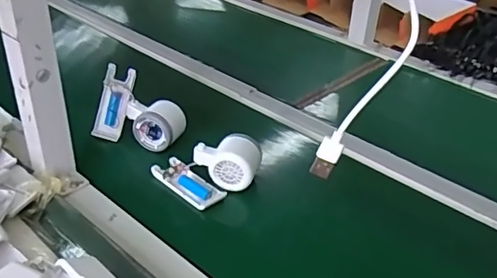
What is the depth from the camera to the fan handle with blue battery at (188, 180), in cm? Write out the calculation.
Edge pixels: (154, 164), (213, 204)
Real size parallel to the image plane ≈ 9.1 cm
Size in the image = √((213 - 154)² + (204 - 164)²) = 71 px
Focal length ≈ 520 px
Distance = focal length · real size / size in the image = 520 · 9.1 / 71 = 66.6 cm
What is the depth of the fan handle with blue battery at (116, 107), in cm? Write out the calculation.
Edge pixels: (130, 68), (110, 141)
Real size parallel to the image plane ≈ 10.8 cm
Size in the image = √((130 - 110)² + (141 - 68)²) = 76 px
Distance = focal length · real size / size in the image = 520 · 10.8 / 76 = 73.9 cm
